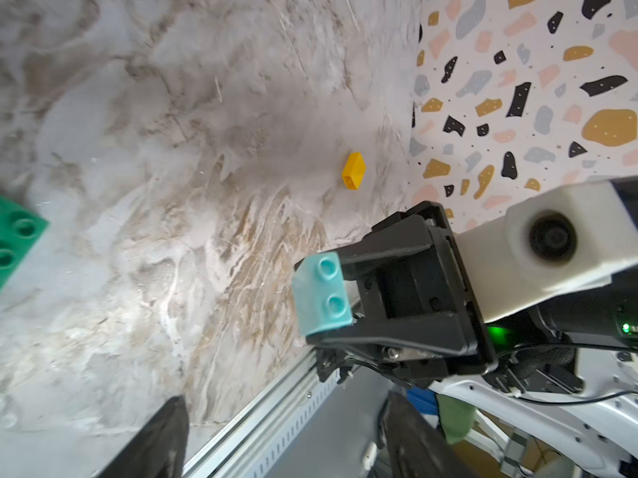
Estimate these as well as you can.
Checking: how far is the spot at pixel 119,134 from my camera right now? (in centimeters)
roughly 16.9 cm

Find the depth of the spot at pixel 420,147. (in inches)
roughly 26.5 in

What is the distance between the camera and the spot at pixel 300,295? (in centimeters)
roughly 13.2 cm

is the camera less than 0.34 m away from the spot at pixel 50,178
yep

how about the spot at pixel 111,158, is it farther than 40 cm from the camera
nope

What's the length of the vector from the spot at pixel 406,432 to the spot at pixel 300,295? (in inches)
roughly 2.6 in

